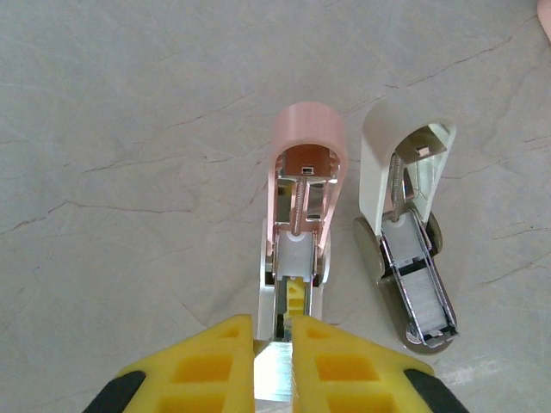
(1) For this image, determine the depth of the white-and-pink stapler at x=301, y=198. Reply in plain English.
Solution: Measured from the camera, the white-and-pink stapler at x=301, y=198 is 10.5 centimetres away.
(2) What's the range from the camera to the point at x=308, y=167? Reply in plain English.
Solution: The point at x=308, y=167 lies at roughly 9.3 centimetres from the camera.
(3) Give me the range from the camera to the point at x=95, y=279. Reply in plain English.
Solution: The point at x=95, y=279 is at a depth of 15.5 centimetres.
(4) What's the distance to the point at x=133, y=359 from the camera position? Reply in plain English.
Solution: In this image, the depth of the point at x=133, y=359 is roughly 15.1 centimetres.
(5) what is distance of the point at x=310, y=98 to the camera
Reply in plain English.
Solution: The point at x=310, y=98 is at a depth of 16.1 centimetres.
(6) In the actual world, the white-and-pink stapler at x=301, y=198 is how far from the point at x=506, y=174? Reply in plain English.
Solution: Straight-line distance, the white-and-pink stapler at x=301, y=198 to the point at x=506, y=174: 11.5 centimetres.
(7) The point at x=95, y=279 from the point at x=133, y=359, distance? Reply in plain English.
Solution: Measured point to point, the point at x=95, y=279 and the point at x=133, y=359 are 4.0 centimetres apart.
